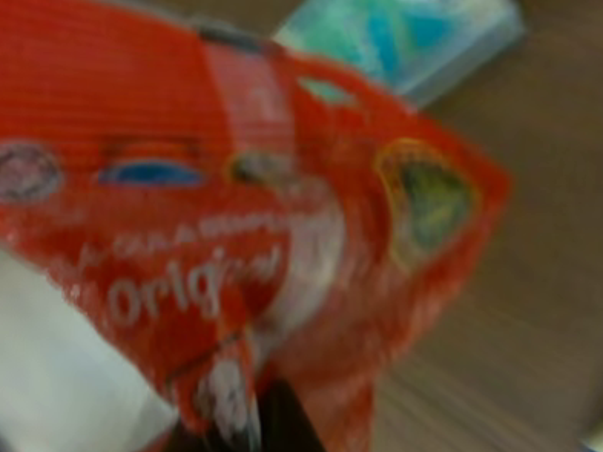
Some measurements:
Which is farther away in this picture, the point at (198, 20) or the point at (582, 429)? Reply in plain English.
The point at (198, 20) is the more distant one.
does the point at (540, 265) exceed 30 cm in distance from the camera
True or false?
false
What distance is the point at (516, 271) from the camera at? Reply in plain English.
20 cm, roughly.
how far between the point at (198, 20) and the point at (574, 393)
Reply in plain English.
About 25 cm apart.
